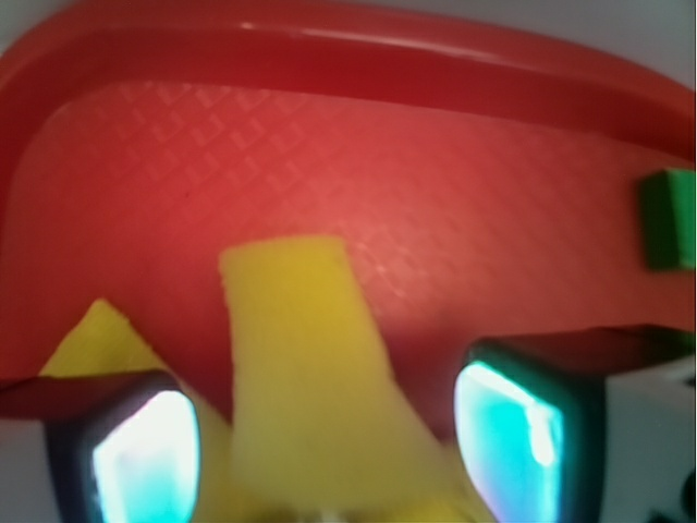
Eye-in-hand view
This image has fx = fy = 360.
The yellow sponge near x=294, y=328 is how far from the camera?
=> 10.2 centimetres.
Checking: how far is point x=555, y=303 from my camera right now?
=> 11.0 centimetres.
